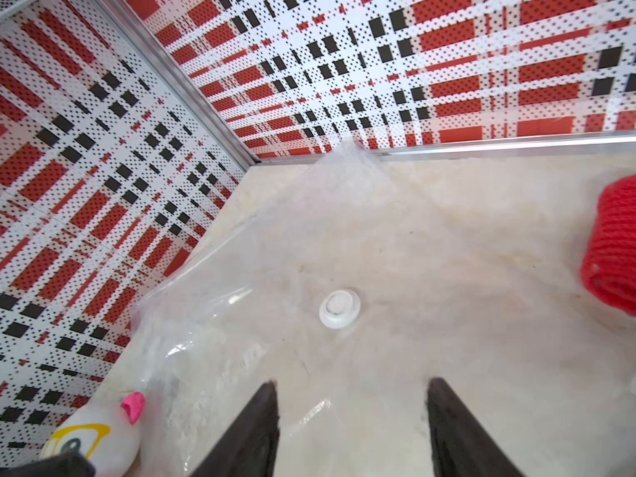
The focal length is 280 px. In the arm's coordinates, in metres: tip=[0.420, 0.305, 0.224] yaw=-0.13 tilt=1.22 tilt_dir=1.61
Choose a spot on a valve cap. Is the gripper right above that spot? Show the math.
Valve cap: pixel (339, 308)
Where the gripper would land: (449, 467)
Gap right in the image ≈ -0.103 m
Gap up in the image ≈ 0.160 m
Image right, in the arm's axes = (cos(yaw), sin(yaw)) = (cos(-0.13), sin(-0.13)) = (0.992, -0.130)
Image up, in the arm's axes = (-sin(yaw), cos(yaw)) = (0.130, 0.992)
Move = gap right × image right + gap up × image up = -0.103 × (0.992, -0.130) + 0.160 × (0.130, 0.992) = (-0.081, 0.172) m
Target = tip + move = (0.420, 0.305) + (-0.081, 0.172) = (0.339, 0.477) m
Length of the move = √((-0.081)² + 0.172²) = 0.190 m
Lined up (within 0.02 m)? 0.190 ≥ 0.02, so no
